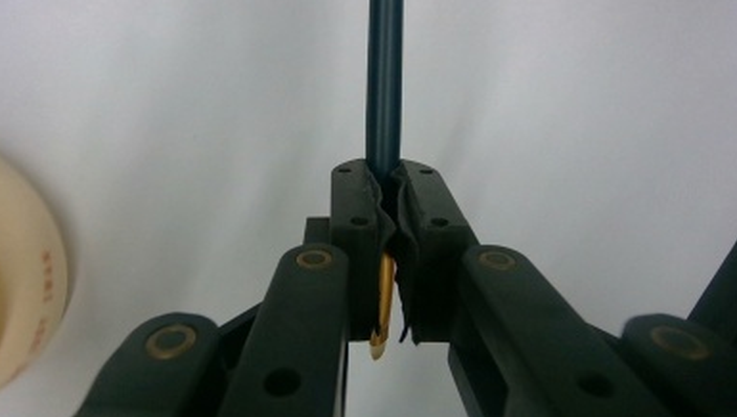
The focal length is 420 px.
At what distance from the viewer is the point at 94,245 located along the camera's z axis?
0.160 m

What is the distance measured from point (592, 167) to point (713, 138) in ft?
0.157

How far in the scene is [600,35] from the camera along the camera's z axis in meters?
0.160

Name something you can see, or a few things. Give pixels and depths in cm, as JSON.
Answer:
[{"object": "pen", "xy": [385, 81], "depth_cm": 8.8}]

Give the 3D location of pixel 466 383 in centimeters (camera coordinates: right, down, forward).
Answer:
(1.8, 3.3, 7.7)

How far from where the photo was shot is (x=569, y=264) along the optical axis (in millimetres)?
170

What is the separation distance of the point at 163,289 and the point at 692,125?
0.219 metres

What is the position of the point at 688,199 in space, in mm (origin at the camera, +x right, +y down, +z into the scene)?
(128, -3, 169)

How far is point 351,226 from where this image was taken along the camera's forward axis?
2.99 inches

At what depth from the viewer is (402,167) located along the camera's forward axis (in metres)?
0.095

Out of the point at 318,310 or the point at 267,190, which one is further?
the point at 267,190

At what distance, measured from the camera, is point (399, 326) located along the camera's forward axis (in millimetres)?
168

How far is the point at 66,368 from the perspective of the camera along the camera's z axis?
166mm

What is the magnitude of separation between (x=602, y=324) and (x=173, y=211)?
7.12 inches

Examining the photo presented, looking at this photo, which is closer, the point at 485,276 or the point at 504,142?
the point at 485,276

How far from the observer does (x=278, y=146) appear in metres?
0.159
